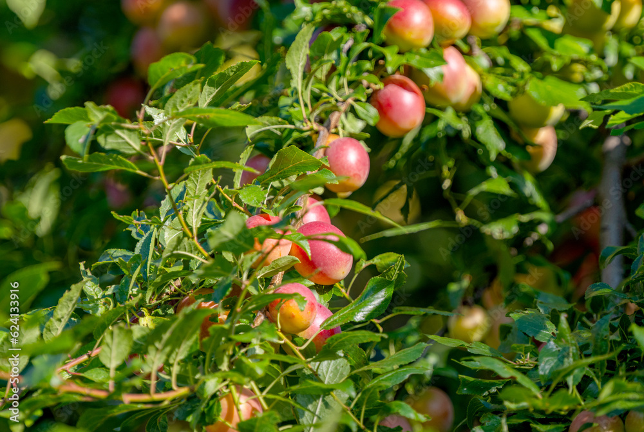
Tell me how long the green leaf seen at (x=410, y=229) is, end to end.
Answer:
approx. 0.065 m
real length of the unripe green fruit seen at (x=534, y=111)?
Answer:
approx. 0.037 m
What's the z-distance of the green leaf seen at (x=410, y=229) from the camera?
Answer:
approx. 0.507 m
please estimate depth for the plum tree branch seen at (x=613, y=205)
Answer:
approx. 0.583 m
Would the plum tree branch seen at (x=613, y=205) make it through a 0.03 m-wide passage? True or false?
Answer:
true
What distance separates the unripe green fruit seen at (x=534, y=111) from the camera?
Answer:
approx. 0.542 m
